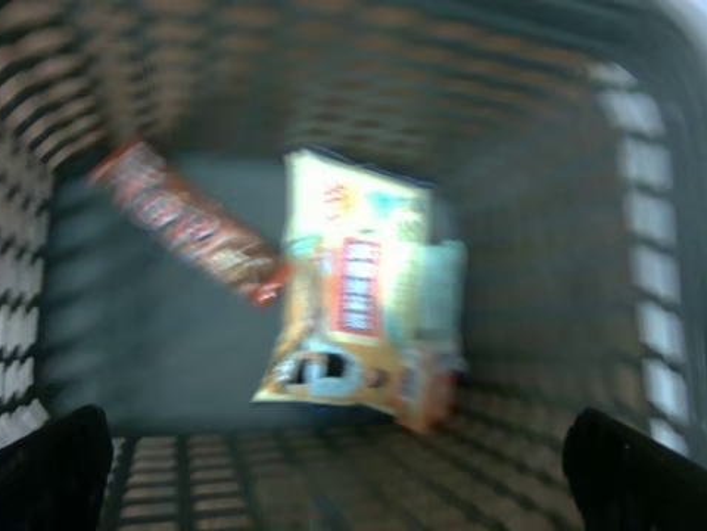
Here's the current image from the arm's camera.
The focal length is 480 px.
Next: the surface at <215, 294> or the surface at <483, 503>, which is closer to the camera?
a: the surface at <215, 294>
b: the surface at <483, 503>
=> b
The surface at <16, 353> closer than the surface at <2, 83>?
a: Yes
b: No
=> b
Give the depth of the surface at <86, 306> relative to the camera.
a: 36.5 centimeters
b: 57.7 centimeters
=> a
